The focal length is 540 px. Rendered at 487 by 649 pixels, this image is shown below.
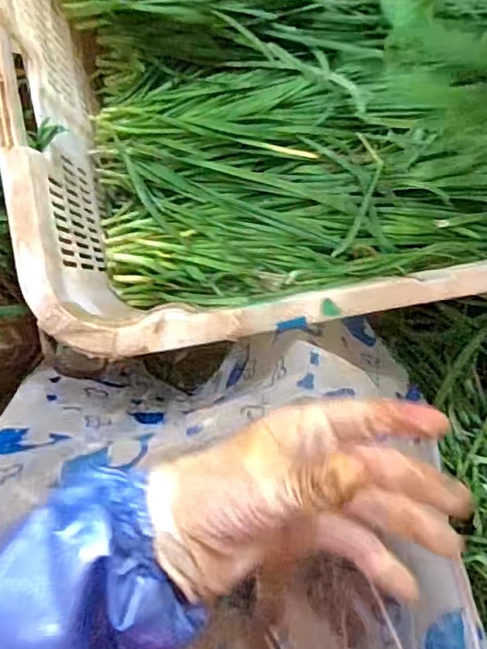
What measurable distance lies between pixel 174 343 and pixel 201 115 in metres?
0.286

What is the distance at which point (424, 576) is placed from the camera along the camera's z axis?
34.6 cm

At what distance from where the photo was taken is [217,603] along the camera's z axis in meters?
0.397

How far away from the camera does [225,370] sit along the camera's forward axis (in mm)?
629

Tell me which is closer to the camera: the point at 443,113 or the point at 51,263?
the point at 51,263

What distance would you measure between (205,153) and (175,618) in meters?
0.478

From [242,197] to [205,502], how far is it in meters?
0.415

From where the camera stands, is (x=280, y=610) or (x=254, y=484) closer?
(x=254, y=484)

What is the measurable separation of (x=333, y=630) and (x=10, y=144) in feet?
1.390

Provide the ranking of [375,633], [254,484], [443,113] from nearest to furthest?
[254,484], [375,633], [443,113]

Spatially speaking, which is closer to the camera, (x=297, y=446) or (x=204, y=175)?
(x=297, y=446)

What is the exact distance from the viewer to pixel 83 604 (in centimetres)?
23.1

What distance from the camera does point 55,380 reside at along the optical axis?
0.544 m

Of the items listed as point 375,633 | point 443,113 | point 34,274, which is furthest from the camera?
point 443,113

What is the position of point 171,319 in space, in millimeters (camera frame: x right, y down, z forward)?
(-57, -7, 453)

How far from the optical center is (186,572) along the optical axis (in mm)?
254

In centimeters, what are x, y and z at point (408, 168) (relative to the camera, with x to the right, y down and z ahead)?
(18.4, -17.5, 57.3)

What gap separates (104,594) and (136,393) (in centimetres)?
37.7

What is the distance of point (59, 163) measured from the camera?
0.528 meters

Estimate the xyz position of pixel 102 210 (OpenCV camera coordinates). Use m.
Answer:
(-0.162, -0.137, 0.640)

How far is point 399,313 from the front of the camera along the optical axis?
675 millimetres

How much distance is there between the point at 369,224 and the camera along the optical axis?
0.576 m

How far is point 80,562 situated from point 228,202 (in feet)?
1.430
